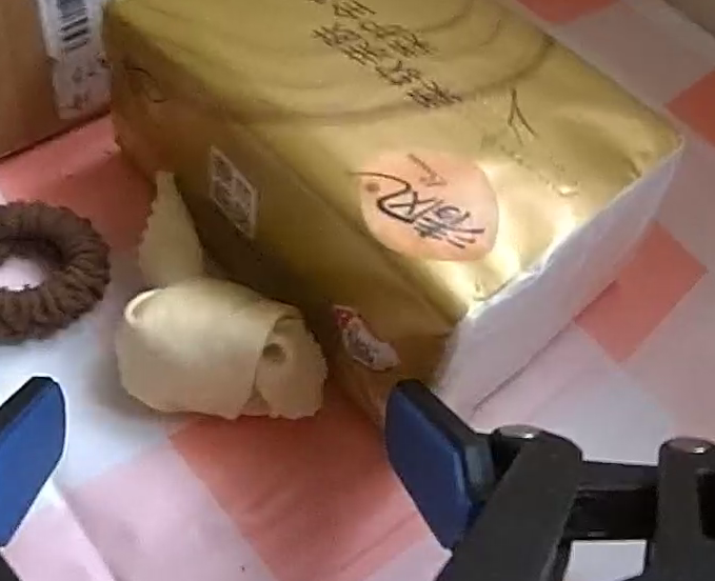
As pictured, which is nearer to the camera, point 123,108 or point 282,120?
point 282,120

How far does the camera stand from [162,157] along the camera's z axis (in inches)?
8.16

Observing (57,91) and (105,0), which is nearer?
(105,0)

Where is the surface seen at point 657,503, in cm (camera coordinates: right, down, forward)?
(3.7, 2.6, 8.9)

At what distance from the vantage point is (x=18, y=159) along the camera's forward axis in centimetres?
22.7

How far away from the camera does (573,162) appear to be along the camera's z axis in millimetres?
173

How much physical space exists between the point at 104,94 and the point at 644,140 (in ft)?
0.534

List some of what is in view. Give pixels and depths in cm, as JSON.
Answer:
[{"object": "gold tissue pack", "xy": [397, 143], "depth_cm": 16.7}, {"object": "rolled cream cloth", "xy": [218, 355], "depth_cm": 17.1}, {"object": "brown scrunchie", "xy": [21, 268], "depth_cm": 20.1}]

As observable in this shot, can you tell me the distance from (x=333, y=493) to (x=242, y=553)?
0.084 feet

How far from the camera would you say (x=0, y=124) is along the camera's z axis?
21.2 centimetres

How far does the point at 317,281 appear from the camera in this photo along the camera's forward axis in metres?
0.175

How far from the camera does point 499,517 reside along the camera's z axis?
0.085m

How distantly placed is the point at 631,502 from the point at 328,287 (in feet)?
0.304

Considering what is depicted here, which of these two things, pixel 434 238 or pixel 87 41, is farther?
pixel 87 41

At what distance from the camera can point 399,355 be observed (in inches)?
6.44

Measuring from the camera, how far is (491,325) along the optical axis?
155mm

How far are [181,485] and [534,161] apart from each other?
109 mm

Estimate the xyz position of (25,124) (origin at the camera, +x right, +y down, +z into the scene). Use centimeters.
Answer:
(-10.0, -5.0, 22.0)
